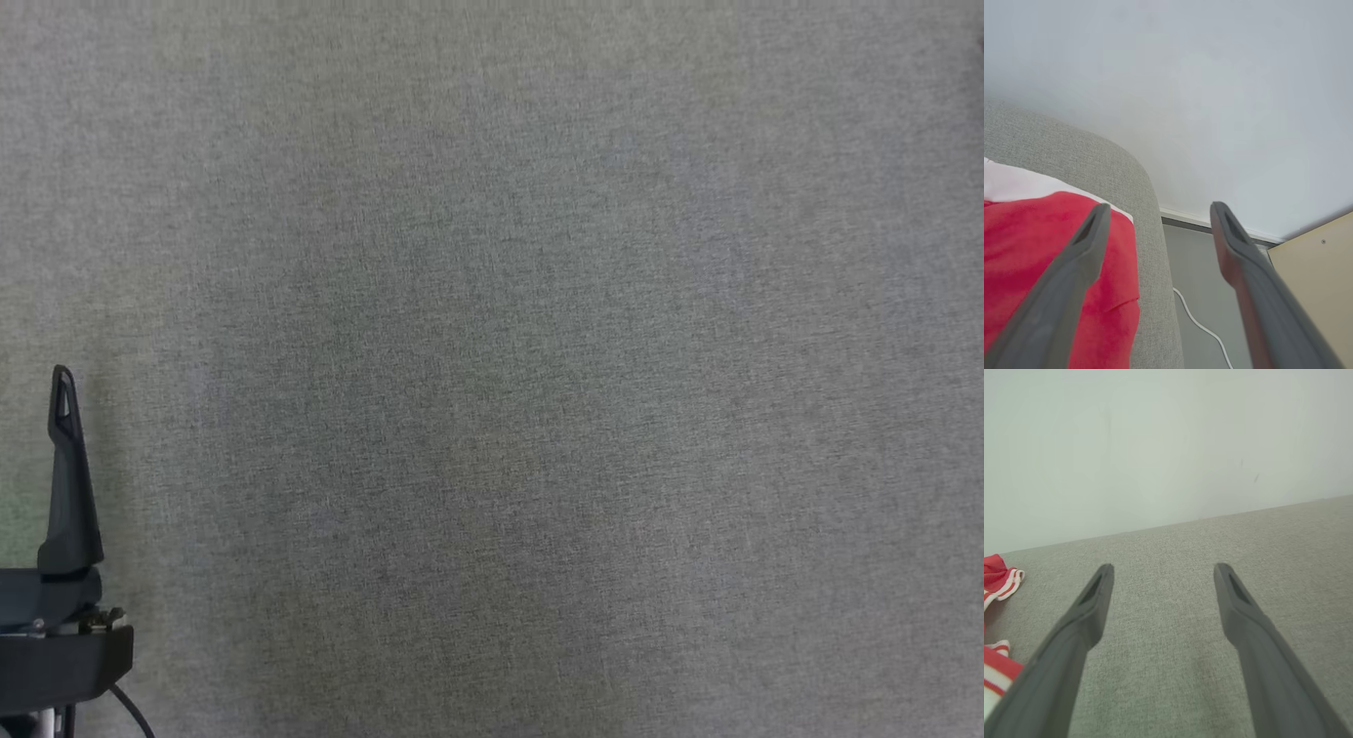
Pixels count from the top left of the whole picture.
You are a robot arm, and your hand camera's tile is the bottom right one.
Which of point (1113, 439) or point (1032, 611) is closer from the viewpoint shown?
point (1032, 611)

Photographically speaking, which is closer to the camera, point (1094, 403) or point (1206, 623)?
point (1206, 623)

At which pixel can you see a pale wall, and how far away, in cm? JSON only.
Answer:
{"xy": [1139, 445], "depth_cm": 45.1}

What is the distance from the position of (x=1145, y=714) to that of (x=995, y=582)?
20.3cm

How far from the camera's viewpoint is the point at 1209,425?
0.454 metres

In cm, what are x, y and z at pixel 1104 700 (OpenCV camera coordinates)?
(-3.7, 8.4, 13.7)

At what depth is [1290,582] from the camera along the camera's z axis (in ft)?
0.669

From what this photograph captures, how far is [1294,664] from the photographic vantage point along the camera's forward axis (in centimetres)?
6.5

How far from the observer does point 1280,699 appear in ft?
0.199

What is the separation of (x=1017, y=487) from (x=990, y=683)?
41.7cm

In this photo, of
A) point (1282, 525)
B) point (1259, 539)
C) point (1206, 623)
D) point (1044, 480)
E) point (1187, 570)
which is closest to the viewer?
point (1206, 623)

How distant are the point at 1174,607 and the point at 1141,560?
84 mm

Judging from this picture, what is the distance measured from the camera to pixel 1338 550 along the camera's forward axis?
0.778 feet

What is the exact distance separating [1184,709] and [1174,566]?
133 mm

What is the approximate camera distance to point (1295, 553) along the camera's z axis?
9.43 inches

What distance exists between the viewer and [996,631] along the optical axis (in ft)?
0.637

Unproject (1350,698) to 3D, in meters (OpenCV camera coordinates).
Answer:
(0.095, 0.076, 0.126)

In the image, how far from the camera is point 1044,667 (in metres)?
0.060
